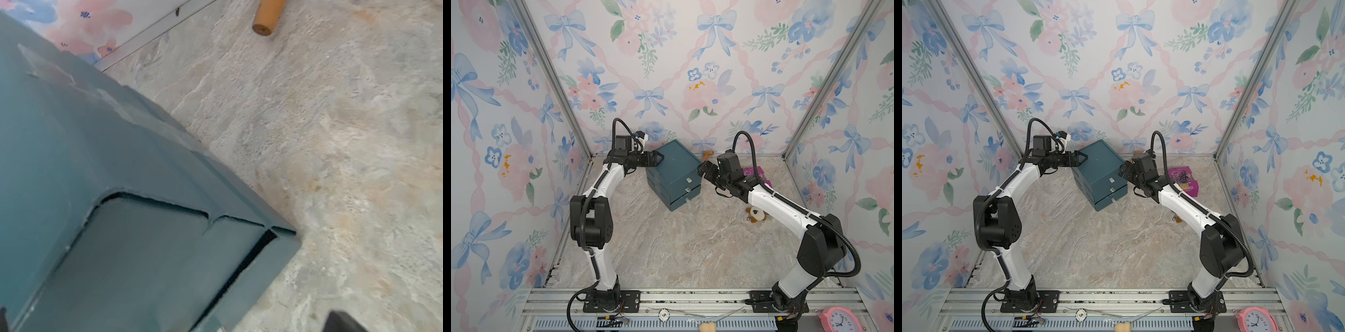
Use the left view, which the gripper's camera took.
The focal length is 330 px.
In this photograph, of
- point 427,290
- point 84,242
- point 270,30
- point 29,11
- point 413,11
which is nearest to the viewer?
point 84,242

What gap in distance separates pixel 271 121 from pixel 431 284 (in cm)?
16.7

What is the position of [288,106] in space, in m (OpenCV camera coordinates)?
(0.061, -0.054, 0.325)

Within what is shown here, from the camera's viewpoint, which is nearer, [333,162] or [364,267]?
[364,267]

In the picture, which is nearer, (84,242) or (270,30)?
(84,242)

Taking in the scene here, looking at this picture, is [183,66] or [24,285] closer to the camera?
[24,285]

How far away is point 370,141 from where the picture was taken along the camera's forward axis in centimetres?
28.7

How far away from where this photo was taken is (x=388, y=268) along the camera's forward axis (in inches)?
10.40

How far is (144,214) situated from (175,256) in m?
0.042

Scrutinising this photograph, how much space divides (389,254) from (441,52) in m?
0.150

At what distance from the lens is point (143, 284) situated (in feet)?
0.494

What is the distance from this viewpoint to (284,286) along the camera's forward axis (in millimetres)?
294

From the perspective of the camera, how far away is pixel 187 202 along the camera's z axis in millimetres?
144

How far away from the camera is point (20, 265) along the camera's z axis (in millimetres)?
115

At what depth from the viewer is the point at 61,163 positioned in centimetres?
11.4

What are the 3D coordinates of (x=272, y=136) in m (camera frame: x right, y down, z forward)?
(0.046, -0.028, 0.326)

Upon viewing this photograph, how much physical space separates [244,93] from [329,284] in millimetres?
183

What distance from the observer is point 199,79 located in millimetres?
379

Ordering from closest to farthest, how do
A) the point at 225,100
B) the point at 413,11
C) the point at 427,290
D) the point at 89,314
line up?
1. the point at 89,314
2. the point at 427,290
3. the point at 413,11
4. the point at 225,100

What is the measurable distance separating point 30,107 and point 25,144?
16 mm

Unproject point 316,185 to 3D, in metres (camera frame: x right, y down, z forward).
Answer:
(0.078, 0.014, 0.298)

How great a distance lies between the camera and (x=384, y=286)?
26.3cm

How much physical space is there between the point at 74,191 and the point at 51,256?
0.021 m
